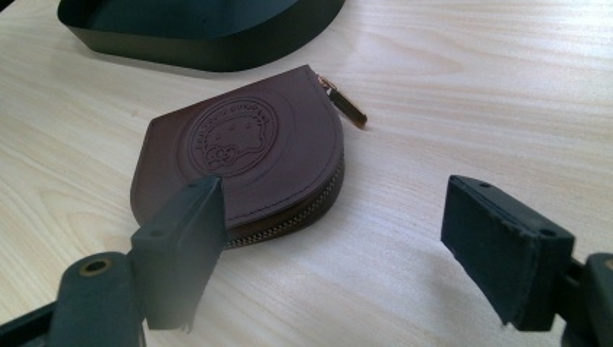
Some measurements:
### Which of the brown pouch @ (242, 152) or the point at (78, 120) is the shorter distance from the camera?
the brown pouch @ (242, 152)

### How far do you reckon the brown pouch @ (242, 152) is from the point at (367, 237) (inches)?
2.8 inches

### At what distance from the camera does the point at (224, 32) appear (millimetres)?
251 millimetres

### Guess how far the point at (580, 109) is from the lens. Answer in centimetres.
14.3 centimetres

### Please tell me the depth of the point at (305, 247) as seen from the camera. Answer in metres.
0.147 metres

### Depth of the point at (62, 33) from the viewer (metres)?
0.338 metres

